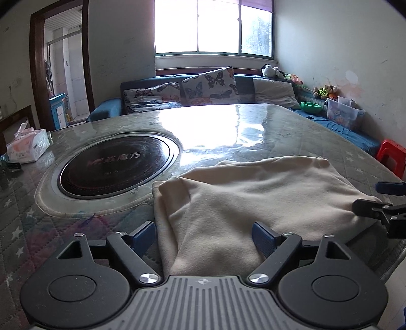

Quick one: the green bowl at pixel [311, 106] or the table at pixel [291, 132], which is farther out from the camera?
green bowl

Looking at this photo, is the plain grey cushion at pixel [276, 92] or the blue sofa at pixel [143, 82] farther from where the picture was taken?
plain grey cushion

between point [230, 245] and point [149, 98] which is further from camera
point [149, 98]

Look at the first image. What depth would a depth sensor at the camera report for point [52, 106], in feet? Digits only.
6.8

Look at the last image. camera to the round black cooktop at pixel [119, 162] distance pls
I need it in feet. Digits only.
1.0

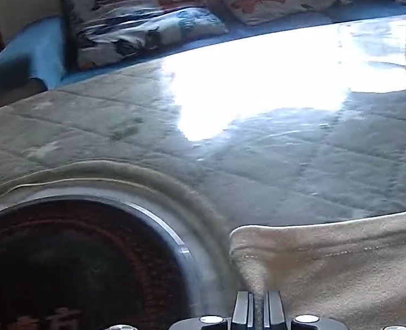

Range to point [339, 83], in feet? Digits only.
1.1

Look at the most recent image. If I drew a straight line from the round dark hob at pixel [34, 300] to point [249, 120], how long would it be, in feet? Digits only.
0.6

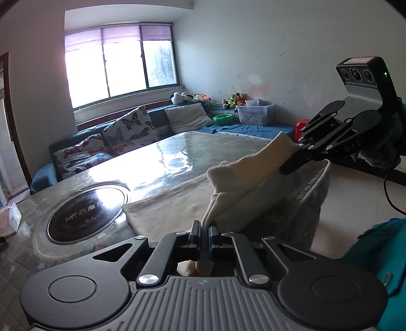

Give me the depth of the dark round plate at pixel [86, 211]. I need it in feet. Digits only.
1.3

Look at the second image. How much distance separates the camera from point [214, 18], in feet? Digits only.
5.2

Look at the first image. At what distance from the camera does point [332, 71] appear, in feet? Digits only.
5.4

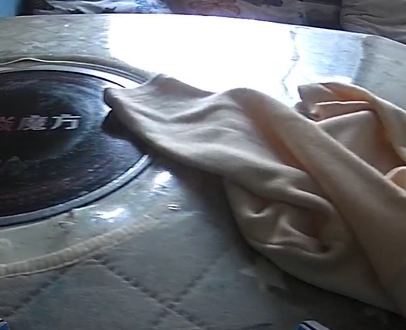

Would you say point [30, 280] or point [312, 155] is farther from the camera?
point [312, 155]

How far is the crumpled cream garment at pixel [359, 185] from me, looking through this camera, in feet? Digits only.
0.7

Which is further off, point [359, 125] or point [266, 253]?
point [359, 125]

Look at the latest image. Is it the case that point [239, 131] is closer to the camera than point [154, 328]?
no

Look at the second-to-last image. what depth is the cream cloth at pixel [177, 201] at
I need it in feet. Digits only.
1.2

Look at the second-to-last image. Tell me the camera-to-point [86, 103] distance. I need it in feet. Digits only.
7.6

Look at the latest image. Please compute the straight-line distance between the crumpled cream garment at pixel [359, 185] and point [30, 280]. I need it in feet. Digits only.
0.5

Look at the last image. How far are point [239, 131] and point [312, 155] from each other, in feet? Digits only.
0.2

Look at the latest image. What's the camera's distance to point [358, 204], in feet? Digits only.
0.6

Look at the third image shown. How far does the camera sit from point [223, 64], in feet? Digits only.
7.7

